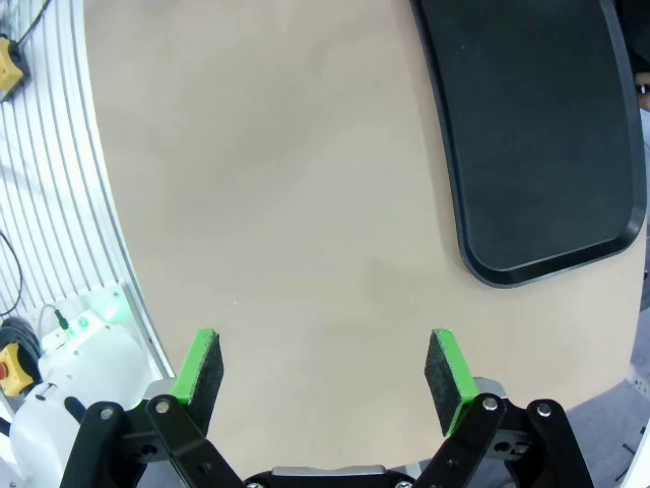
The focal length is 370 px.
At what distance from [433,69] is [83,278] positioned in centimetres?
54.5

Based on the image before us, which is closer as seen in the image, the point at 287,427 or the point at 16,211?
the point at 287,427

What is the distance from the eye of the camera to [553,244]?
1.111 ft

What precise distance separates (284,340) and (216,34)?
0.986ft

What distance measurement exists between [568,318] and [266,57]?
430 millimetres

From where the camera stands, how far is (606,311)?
1.217ft

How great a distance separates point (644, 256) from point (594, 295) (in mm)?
102

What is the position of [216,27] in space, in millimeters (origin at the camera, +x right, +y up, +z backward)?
(-98, 202, -278)

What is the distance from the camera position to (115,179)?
1.027ft

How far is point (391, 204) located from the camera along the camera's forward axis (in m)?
0.327

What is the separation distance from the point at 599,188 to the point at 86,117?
25.97 inches

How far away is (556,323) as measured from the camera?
0.370m

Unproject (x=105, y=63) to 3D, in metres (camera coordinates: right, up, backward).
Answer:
(-0.216, 0.185, -0.280)

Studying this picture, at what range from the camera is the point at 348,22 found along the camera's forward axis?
0.921 ft

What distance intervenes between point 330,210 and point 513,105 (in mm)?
204

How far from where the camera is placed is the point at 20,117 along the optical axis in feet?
1.351

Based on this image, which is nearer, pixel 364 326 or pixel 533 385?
pixel 364 326

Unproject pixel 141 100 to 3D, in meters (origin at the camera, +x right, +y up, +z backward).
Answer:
(-0.172, 0.142, -0.293)

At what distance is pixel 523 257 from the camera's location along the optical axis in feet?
1.121

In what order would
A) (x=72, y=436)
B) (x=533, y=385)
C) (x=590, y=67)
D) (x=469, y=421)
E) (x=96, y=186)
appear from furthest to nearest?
(x=96, y=186)
(x=533, y=385)
(x=72, y=436)
(x=590, y=67)
(x=469, y=421)

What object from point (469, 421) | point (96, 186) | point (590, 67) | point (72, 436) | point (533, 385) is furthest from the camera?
point (96, 186)

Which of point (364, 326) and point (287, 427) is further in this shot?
point (287, 427)

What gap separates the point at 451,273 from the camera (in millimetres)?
348
